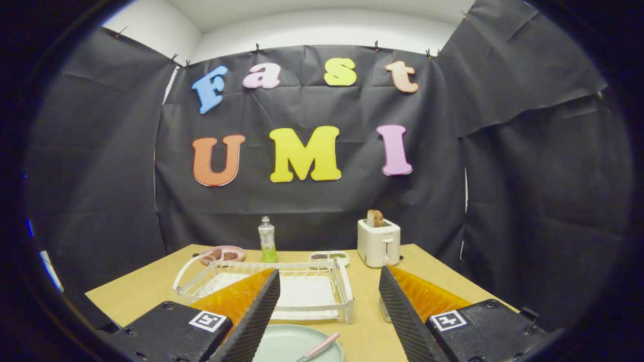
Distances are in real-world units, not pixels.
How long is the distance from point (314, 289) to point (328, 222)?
485mm

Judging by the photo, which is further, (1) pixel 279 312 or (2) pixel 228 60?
(2) pixel 228 60

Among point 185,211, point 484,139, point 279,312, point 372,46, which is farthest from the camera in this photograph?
point 372,46

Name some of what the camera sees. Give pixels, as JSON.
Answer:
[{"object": "pale green plate", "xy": [327, 359]}]

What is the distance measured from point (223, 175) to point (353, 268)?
798mm

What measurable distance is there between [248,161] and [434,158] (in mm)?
976

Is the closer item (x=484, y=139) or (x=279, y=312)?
(x=279, y=312)

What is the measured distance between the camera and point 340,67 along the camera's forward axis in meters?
1.045

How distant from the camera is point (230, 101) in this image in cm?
100.3

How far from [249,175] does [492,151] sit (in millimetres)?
1204

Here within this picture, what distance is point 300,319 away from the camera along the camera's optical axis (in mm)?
349

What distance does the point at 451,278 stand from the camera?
1.510ft

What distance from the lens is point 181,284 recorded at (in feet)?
1.359

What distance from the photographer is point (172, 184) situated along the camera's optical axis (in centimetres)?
93.4

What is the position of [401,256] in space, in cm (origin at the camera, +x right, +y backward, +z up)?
(31.0, -71.1, -33.9)

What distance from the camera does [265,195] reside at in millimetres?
985

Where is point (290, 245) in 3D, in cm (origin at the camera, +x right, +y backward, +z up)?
(-16.0, -96.1, -36.2)

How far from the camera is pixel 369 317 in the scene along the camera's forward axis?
0.356 meters
